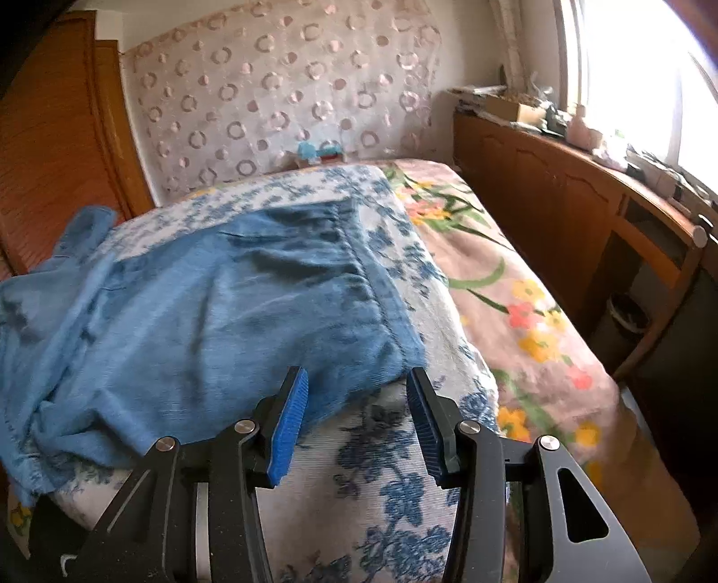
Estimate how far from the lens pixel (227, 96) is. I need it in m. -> 1.3 metres
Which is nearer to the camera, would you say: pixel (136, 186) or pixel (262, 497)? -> pixel (262, 497)
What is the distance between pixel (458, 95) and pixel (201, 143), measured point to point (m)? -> 1.8 metres
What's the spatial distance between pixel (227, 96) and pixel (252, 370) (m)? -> 2.0 metres
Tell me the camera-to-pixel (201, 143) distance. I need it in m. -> 1.5 metres
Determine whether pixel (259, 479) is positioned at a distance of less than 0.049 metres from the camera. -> no
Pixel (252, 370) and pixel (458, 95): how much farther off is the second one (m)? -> 1.2 metres
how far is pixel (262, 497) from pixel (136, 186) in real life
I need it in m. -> 2.4 metres
